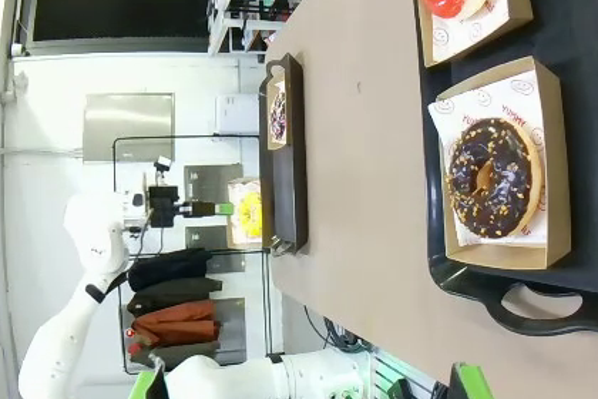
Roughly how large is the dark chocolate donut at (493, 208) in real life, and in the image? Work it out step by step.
Physical size ~ 9.1 cm
Edge pixels: (491, 118), (491, 237)
Apparent size = 237 - 118 = 119 px
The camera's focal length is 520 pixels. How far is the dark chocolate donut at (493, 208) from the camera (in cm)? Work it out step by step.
Depth = focal length * physical size / apparent size = 520 * 9.1 / 119 = 39.8 cm
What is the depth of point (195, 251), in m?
4.176
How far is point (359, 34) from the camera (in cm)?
68.7
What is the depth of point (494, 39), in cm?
39.8
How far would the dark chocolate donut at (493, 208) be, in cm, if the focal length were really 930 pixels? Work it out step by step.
Depth = focal length * physical size / apparent size = 930 * 9.1 / 119 = 71.1 cm
